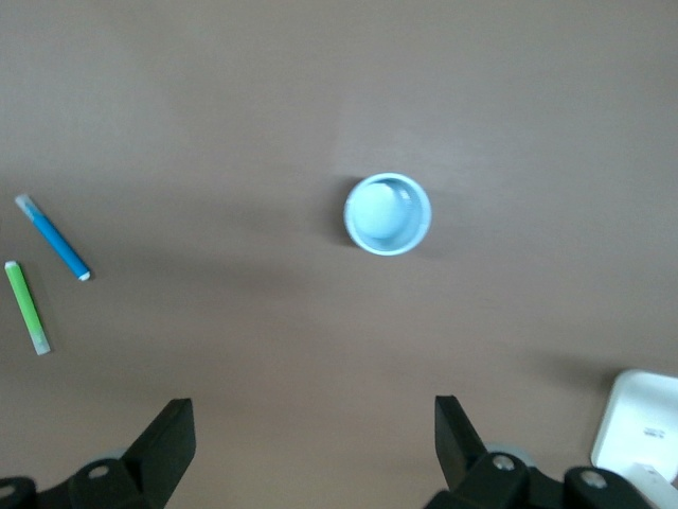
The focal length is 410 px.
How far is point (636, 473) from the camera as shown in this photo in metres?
0.574

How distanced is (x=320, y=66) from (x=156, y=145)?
232mm

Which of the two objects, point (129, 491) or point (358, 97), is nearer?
point (129, 491)

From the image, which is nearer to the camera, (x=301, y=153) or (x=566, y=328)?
(x=301, y=153)

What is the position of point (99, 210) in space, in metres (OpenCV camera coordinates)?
(-0.321, -0.060, 0.538)

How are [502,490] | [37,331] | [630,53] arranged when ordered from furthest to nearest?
[37,331] → [630,53] → [502,490]

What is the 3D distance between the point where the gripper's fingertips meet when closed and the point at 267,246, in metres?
0.399

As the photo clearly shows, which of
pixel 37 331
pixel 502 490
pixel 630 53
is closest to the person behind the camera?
pixel 502 490

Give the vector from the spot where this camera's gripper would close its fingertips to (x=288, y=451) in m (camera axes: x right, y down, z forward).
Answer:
(-0.067, 0.227, 0.437)

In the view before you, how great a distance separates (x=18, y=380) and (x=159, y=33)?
20.37 inches

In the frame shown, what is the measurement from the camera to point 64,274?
1.817ft

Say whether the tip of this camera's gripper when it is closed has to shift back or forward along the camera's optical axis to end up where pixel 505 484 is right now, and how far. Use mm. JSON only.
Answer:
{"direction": "back", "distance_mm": 68}

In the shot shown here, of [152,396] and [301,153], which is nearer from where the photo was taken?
[301,153]

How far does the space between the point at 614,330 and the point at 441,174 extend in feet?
1.079

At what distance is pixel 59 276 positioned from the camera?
555mm

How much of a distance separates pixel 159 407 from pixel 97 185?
0.322 m

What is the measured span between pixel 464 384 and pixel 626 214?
0.315 m

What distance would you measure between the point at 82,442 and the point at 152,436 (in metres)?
0.620

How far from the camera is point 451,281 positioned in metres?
0.554

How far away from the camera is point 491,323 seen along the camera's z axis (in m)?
0.565

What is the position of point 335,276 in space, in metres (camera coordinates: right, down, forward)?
(-0.009, 0.027, 0.553)

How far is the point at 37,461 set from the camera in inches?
23.85

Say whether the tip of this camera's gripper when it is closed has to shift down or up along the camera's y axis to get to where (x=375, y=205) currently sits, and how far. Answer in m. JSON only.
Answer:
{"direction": "up", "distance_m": 0.125}

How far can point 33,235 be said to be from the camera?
0.545 m

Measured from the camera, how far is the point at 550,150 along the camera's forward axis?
1.715 feet

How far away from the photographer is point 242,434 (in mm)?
596

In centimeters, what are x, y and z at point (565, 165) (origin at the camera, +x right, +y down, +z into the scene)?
(28.9, -11.7, 52.6)
